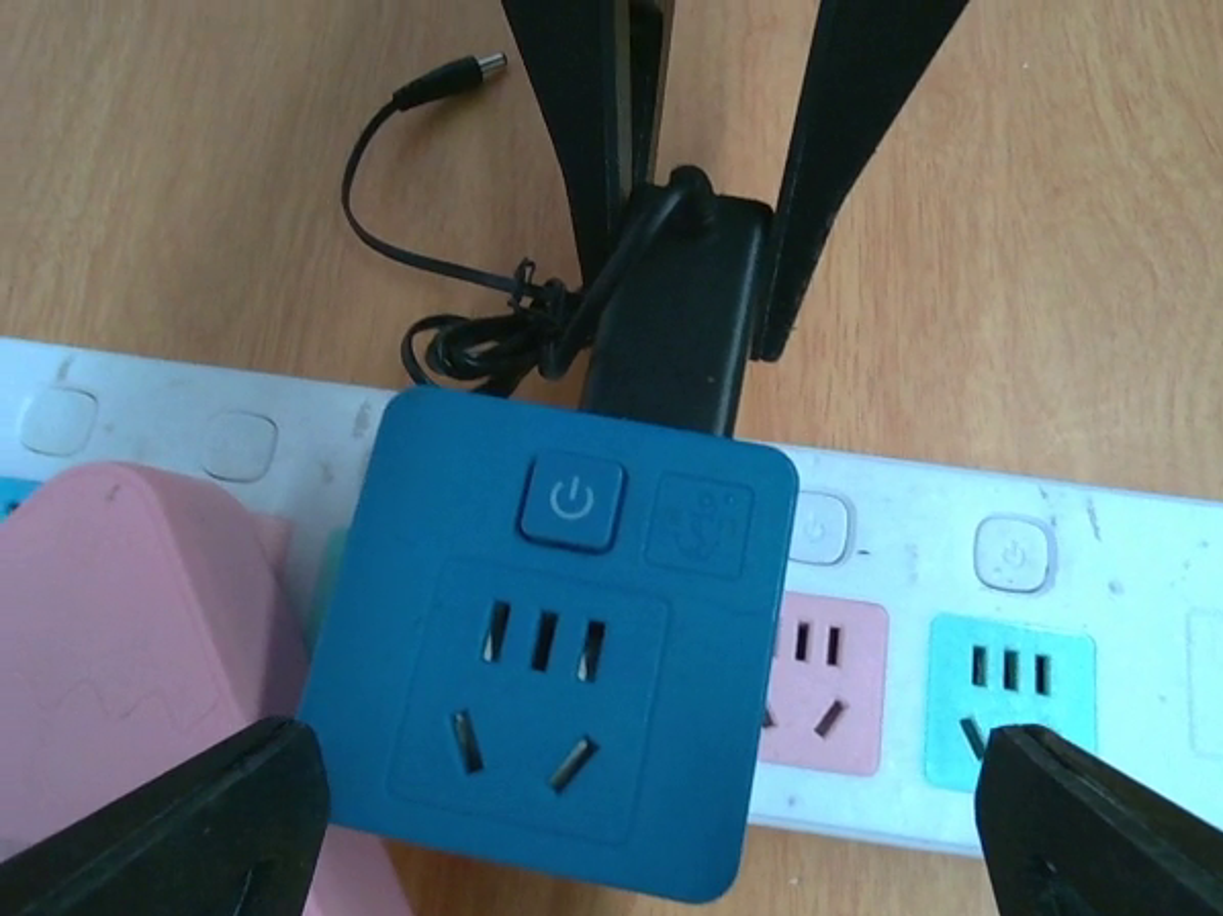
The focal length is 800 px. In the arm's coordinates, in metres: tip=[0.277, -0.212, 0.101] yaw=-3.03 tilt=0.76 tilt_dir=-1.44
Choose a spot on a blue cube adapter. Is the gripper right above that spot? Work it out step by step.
Blue cube adapter: pixel (538, 679)
Spot straight below the gripper: (654, 767)
Error right in the picture ≈ -0.015 m
Error up in the picture ≈ 0.011 m
Picture right, in the arm's axes = (cos(yaw), sin(yaw)) = (cos(-3.03), sin(-3.03)) = (-0.994, -0.111)
Picture up, in the arm's axes = (-sin(yaw), cos(yaw)) = (0.111, -0.994)
Move = error right × picture right + error up × picture up = -0.015 × (-0.994, -0.111) + 0.011 × (0.111, -0.994) = (0.016, -0.009) m
Goal = tip + move = (0.277, -0.212) + (0.016, -0.009) = (0.293, -0.221) m
Length of the move = √(0.016² + (-0.009)²) = 0.018 m
Lined up (within 0.02 m)? 0.018 < 0.02, so yes
